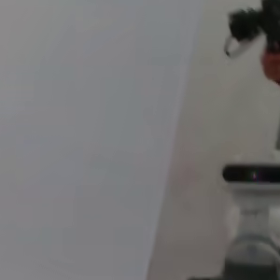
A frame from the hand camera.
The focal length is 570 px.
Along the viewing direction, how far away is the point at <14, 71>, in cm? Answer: 85.8
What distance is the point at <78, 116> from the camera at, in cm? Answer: 86.0
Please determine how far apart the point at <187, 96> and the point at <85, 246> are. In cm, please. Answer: 119.3
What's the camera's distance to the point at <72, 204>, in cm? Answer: 86.0
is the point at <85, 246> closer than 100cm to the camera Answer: yep
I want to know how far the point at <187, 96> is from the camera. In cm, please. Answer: 198.5
